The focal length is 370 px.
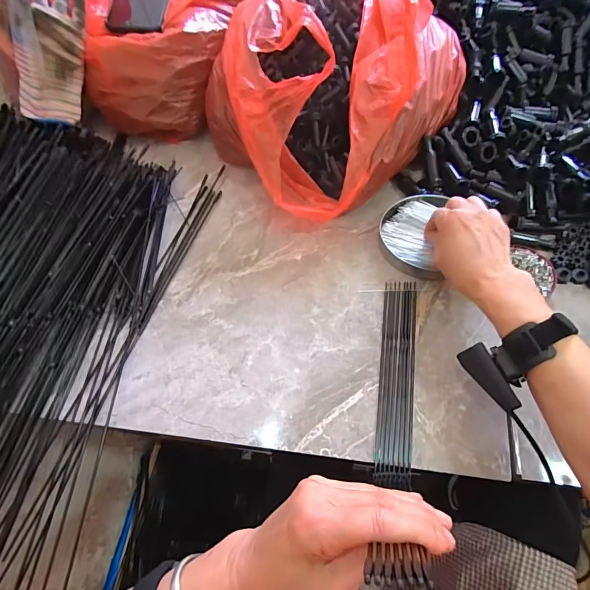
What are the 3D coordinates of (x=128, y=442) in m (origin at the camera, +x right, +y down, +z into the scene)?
(-0.404, 0.364, 0.883)

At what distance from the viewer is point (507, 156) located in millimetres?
489

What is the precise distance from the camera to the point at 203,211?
1.738ft

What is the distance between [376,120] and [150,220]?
31.7 centimetres

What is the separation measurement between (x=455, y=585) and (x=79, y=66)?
85.6 centimetres

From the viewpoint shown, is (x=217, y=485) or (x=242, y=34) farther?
(x=217, y=485)

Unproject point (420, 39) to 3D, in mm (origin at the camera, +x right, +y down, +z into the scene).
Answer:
(158, -317, 488)

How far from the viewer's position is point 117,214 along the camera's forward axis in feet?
1.642

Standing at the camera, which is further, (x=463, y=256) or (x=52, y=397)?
(x=52, y=397)

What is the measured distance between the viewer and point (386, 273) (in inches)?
18.54

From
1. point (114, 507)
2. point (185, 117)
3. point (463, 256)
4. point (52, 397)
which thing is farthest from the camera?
point (114, 507)

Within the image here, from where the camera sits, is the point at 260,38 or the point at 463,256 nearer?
the point at 463,256

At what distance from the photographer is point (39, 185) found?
0.498 meters

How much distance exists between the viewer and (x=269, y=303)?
1.521ft

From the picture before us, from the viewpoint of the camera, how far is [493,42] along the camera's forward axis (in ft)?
1.785

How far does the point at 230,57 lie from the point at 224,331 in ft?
1.151

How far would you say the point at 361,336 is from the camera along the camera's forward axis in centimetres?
43.5

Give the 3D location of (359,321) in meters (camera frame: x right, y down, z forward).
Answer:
(0.078, 0.035, 0.443)

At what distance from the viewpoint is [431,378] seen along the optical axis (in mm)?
405

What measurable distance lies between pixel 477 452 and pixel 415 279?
21.0cm

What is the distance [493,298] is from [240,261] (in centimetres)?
30.3

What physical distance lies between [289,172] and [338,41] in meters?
0.180

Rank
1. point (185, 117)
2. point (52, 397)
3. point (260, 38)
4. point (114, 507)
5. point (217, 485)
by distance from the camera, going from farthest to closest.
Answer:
point (217, 485)
point (114, 507)
point (185, 117)
point (260, 38)
point (52, 397)
